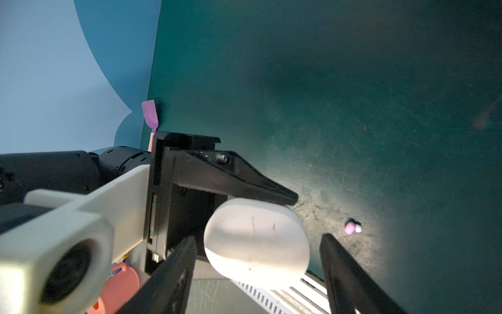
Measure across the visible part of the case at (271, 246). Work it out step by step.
Real size ≈ 5.9 cm
Opposite edges: (204, 229), (309, 256)
Apparent size = √((309 − 204)² + (256 − 229)²) = 108 px
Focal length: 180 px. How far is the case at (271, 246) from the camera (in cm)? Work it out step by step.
Distance = focal length × real size ÷ apparent size = 180 × 5.9 ÷ 108 = 9.8 cm
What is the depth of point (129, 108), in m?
0.63
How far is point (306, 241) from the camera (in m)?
0.09
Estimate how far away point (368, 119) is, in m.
0.31
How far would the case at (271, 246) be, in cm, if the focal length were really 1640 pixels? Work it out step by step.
Distance = focal length × real size ÷ apparent size = 1640 × 5.9 ÷ 108 = 89.6 cm
